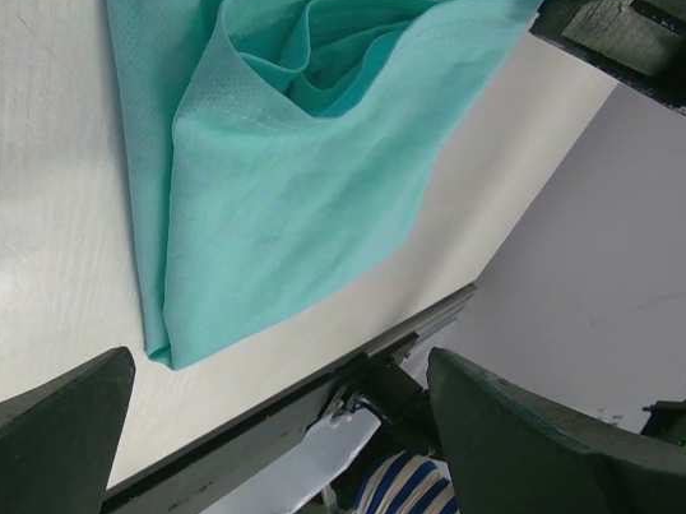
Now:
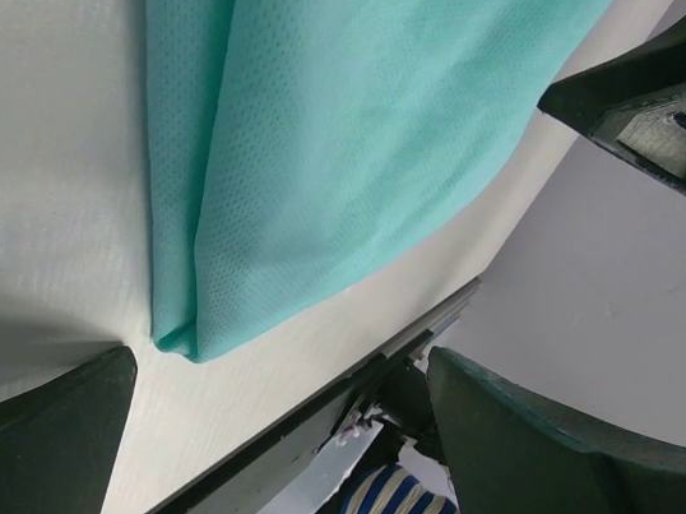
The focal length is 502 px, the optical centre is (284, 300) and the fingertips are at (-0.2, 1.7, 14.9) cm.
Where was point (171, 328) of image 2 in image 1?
[157, 347]
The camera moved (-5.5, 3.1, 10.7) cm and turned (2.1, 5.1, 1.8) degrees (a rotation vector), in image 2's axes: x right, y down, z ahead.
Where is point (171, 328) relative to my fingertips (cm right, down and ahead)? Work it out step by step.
In image 1: (157, 347)
Lens distortion: small
With the camera's turn undone = (157, 347) rotated by (-2.1, -5.1, -1.8) degrees = (109, 372)
Disparity in x = 109 - 171 = -62 px
Pixels from centre = 109 - 284 = -175 px
Depth = (focal length * move right - pixels from centre * move ahead) / disparity = (502 * (-5.5) - (-175) * 10.7) / (-62) = (-2761 - (-1872.5)) / (-62) = -888.5 / (-62) = 14.3 cm
Right of the camera = (x - centre x) * depth / focal length = (171 - 284) * 14.3 / 502 = -3.2 cm
Down from the camera = (y - centre y) * depth / focal length = (328 - 300) * 14.3 / 502 = 0.8 cm
From the fingertips = (right, down, depth) - fingertips = (-3.2, 0.8, 14.3) - (-0.2, 1.7, 14.9) = (-3.0, -0.9, -0.6) cm
Would the fingertips close on that exact spot? maybe
